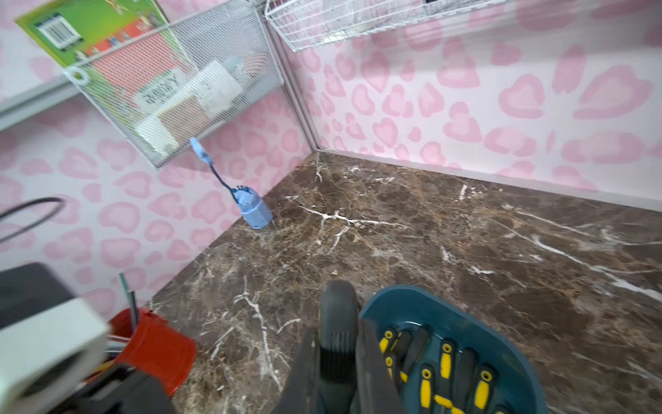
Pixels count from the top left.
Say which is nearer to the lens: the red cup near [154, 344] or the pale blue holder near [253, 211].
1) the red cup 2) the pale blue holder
1) the red cup
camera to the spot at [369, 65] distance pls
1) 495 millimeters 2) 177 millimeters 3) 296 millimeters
1) 495 millimeters
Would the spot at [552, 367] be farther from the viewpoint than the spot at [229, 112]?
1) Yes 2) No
2) No
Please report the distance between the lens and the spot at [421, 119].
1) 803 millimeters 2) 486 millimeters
2) 486 millimeters
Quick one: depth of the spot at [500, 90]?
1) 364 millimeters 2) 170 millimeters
1) 364 millimeters
